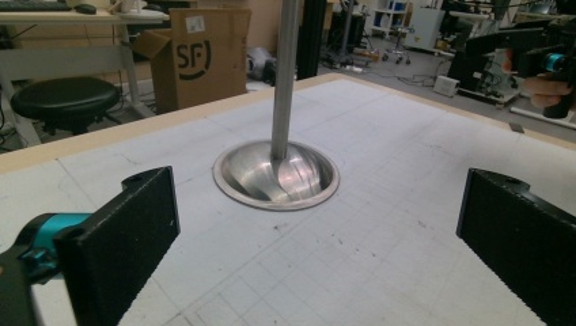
The estimated depth of the surface at <150, 192> from the camera is 0.075 m.
In camera coordinates, the surface at <208, 84> has a depth of 1.778 m.
The estimated depth of the surface at <386, 56> from the camera is 3.954 m.
The vector from the surface at <389, 197> to the surface at <227, 227> has a length of 0.182 m.
The distance between the lens and the surface at <227, 227> is 0.266 m.
Comparing how far the surface at <575, 127> and the surface at <389, 197> are from the camera, the nearer is the surface at <389, 197>.
The camera is separated from the surface at <230, 309> by 0.197 m.
